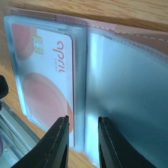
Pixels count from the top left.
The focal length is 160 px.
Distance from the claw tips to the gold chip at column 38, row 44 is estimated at 5.5 centimetres.
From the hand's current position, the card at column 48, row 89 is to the left.
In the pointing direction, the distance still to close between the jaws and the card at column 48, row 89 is 2.1 centimetres.
